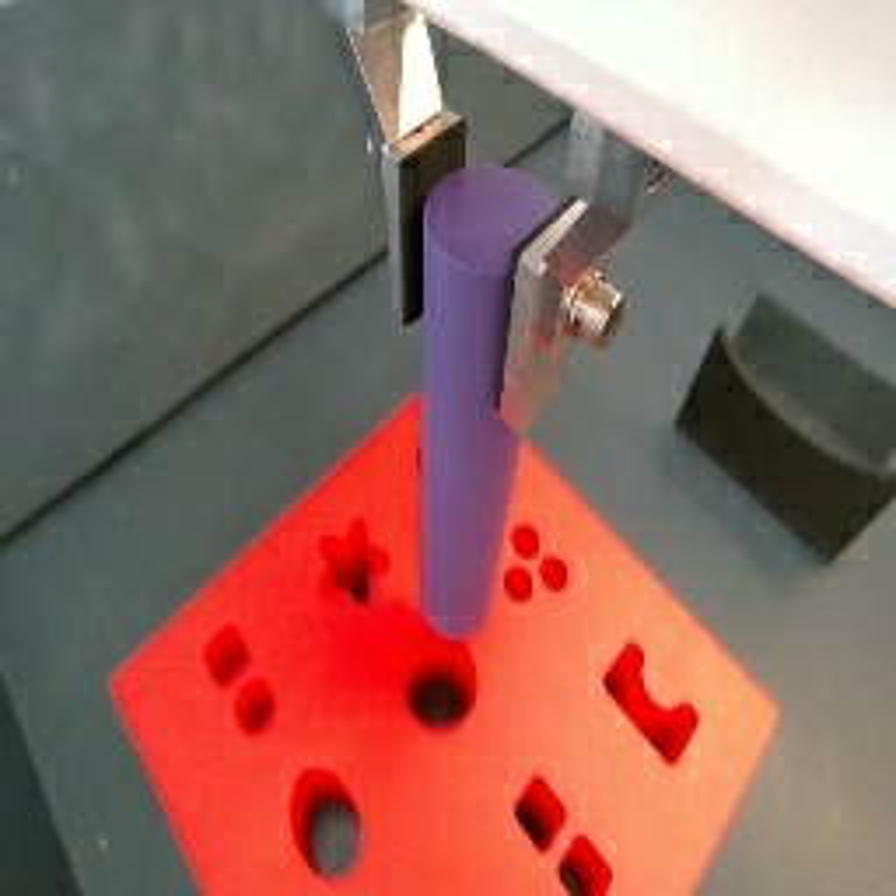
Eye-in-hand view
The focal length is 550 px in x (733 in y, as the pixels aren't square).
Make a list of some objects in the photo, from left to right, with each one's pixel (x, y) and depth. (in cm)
- red board with holes: [299, 726]; 25.2 cm
- black curved block: [806, 428]; 40.0 cm

